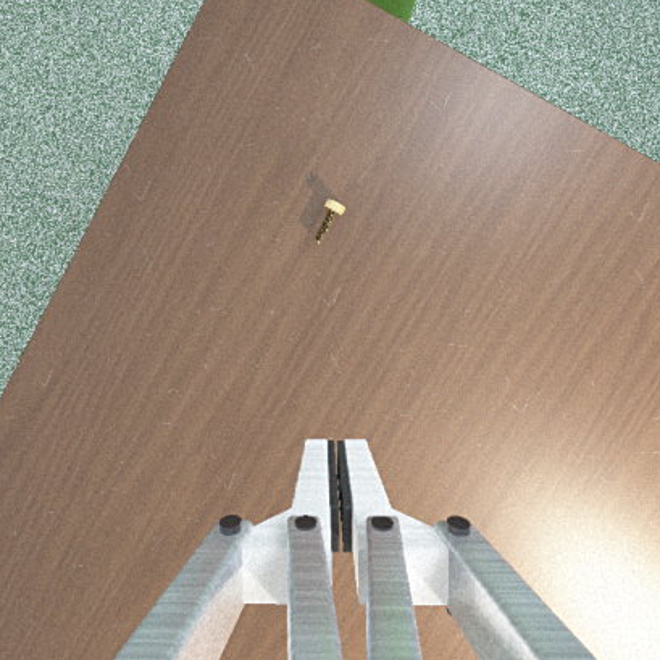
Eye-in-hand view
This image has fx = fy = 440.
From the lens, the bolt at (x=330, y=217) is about 0.41m away.
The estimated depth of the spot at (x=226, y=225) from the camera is 0.42m.
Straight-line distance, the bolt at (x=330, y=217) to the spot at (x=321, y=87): 0.13m.
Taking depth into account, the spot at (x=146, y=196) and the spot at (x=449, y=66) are 0.32m apart.
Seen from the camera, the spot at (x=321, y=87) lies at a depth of 0.40m.
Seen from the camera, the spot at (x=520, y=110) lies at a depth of 0.40m.
